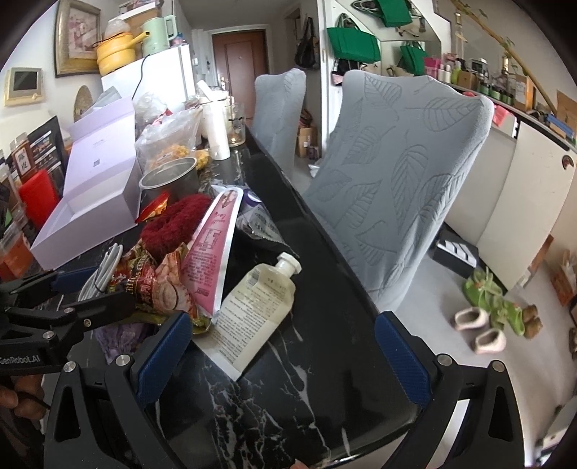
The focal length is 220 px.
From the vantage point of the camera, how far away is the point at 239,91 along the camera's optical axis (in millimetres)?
3121

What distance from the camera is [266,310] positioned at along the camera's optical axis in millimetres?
159

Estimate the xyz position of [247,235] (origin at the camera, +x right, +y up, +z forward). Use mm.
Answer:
(-32, 9, 193)

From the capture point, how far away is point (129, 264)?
0.138 metres

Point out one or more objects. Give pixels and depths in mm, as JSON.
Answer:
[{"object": "black marble table", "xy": [288, 397], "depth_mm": 123}, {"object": "scrunchie", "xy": [173, 220], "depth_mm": 200}, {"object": "pink sachet", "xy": [212, 252], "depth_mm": 183}, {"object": "cream squeeze tube", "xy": [256, 310], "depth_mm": 159}]

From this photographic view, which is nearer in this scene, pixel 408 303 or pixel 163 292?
pixel 163 292

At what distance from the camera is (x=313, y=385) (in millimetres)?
128

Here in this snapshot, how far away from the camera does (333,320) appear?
0.164 meters

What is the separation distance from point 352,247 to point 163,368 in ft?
1.492

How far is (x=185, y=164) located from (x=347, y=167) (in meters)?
0.375

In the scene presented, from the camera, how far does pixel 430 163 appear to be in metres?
0.304

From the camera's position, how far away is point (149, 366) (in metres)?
0.063

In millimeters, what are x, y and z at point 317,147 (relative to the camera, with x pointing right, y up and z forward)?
(336, 996, 2070)

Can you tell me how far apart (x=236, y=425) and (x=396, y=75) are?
101.11 inches

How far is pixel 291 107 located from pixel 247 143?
0.220 metres

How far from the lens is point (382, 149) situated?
41.1 centimetres

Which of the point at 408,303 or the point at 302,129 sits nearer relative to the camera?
the point at 408,303

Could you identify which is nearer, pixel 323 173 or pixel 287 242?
pixel 287 242
